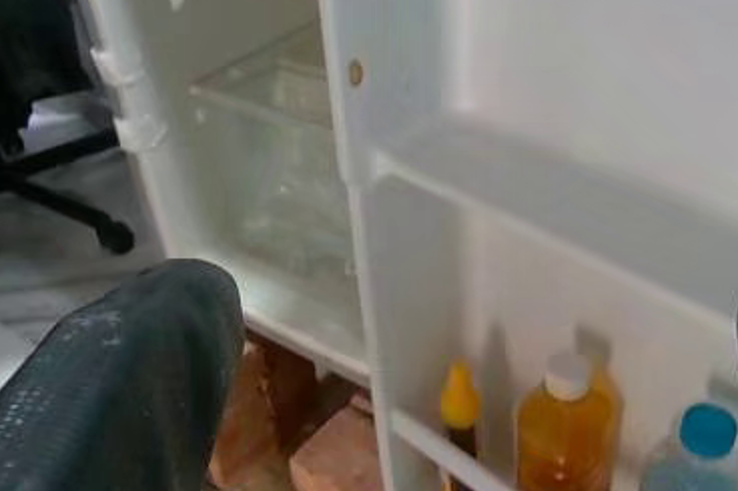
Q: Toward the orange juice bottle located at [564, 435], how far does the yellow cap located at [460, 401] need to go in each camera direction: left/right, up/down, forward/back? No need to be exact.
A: Right: 66 millimetres / down: 11 millimetres / back: 59 millimetres.
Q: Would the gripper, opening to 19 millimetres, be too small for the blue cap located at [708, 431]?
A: Yes.
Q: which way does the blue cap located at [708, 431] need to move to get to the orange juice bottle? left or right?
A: Left.
